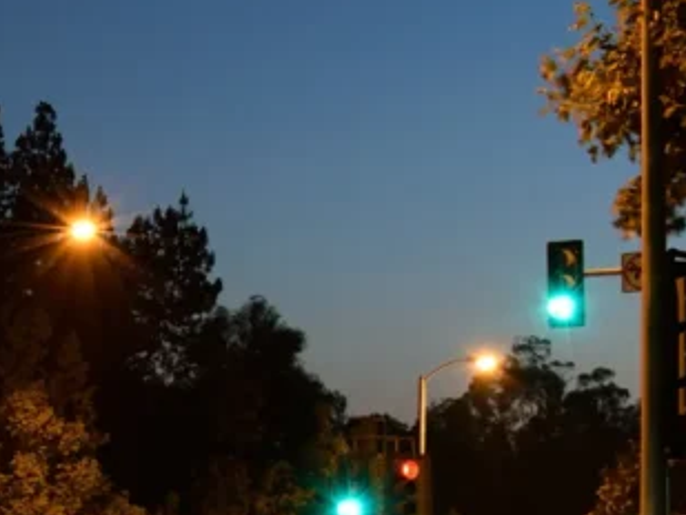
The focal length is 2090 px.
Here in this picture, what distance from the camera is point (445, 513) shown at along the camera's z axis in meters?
77.0

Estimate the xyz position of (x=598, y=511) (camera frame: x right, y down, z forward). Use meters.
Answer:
(5.47, 5.47, 45.48)

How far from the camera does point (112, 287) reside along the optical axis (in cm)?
5847

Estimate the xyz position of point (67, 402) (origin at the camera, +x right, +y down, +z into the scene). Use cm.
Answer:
(-660, 349, 4977)

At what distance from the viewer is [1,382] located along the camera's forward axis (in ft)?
168

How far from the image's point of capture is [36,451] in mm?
48481

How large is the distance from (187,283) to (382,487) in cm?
3579

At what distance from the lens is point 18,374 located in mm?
48724

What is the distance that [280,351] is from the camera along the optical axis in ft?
228

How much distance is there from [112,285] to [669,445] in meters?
46.2

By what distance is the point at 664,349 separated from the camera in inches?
517

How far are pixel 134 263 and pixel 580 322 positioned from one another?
4179cm

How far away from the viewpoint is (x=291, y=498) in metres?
60.4

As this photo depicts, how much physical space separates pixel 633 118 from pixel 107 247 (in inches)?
1648

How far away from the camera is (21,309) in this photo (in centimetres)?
5197

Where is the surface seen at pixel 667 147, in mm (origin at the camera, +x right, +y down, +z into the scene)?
(2341, -796, 15435)

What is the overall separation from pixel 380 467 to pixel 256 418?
29.7m
